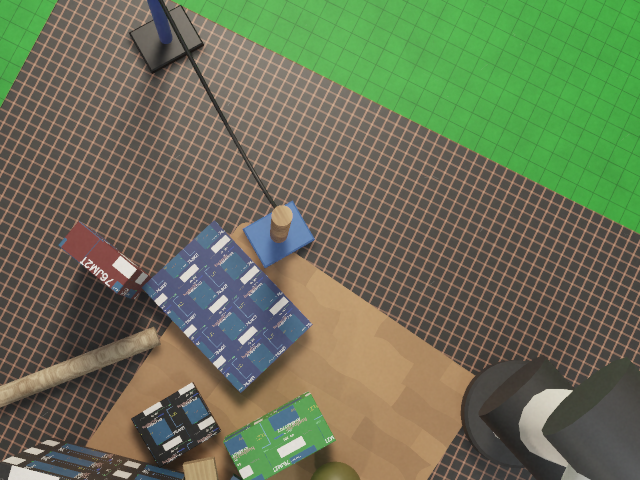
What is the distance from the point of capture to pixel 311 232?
1.49 metres

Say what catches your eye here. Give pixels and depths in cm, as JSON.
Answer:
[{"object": "book", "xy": [227, 306], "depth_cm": 143.9}]

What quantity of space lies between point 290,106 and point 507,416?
504 mm

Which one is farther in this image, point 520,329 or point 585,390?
point 520,329

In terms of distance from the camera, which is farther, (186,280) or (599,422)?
(186,280)

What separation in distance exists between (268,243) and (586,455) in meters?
0.59

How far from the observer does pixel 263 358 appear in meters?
1.44

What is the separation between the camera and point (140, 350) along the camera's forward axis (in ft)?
4.72

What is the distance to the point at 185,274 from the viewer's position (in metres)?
1.44

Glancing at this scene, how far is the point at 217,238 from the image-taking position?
4.744 feet

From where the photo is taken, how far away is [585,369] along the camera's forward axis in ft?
4.88

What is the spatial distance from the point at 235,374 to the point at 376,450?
208 mm

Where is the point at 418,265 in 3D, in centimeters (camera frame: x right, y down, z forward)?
(12.9, 3.3, 149.0)

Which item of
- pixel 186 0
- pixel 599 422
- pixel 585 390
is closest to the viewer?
pixel 599 422

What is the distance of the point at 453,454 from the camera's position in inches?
57.87

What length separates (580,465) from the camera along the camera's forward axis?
99.5cm

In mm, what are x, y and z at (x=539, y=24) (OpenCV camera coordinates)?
(422, -414, 2187)

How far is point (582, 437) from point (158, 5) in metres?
0.69
